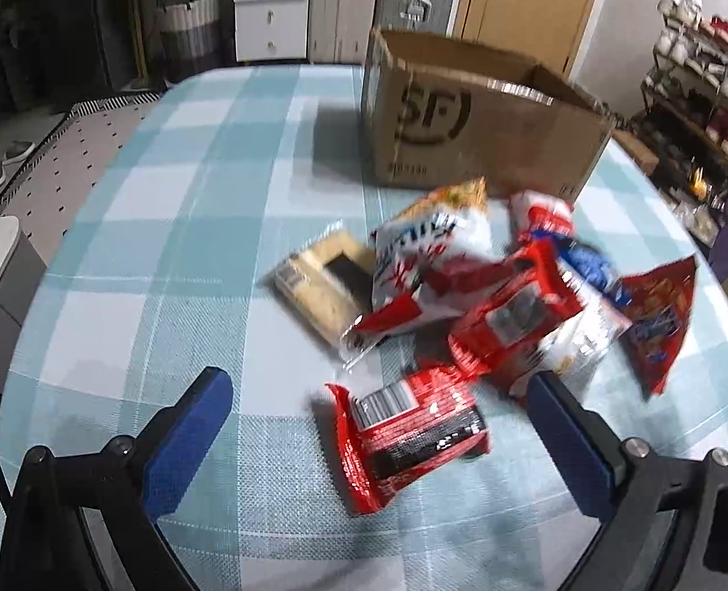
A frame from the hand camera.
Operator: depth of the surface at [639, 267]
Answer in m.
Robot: About 0.267 m
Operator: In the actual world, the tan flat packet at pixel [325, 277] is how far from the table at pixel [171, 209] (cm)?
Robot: About 15.6 cm
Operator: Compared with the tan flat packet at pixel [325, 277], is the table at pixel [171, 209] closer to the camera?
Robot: No
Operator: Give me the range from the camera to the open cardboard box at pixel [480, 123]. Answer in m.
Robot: About 0.230 m
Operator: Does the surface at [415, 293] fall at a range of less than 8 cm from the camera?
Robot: No
